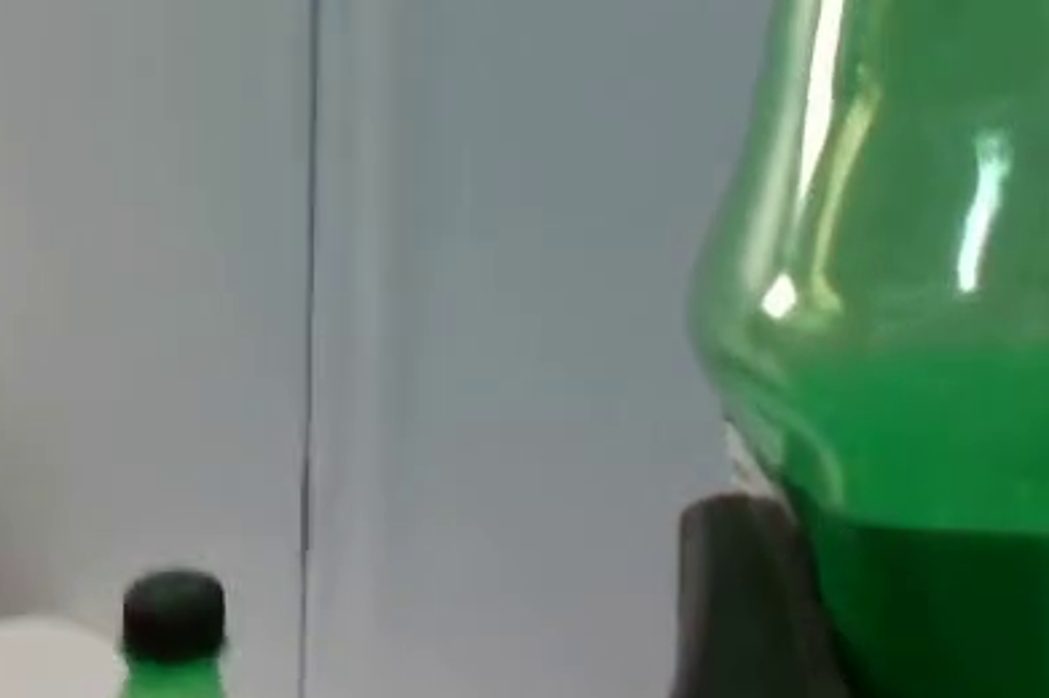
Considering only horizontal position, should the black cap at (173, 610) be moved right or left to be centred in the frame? Right
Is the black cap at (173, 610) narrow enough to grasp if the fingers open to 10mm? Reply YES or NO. NO
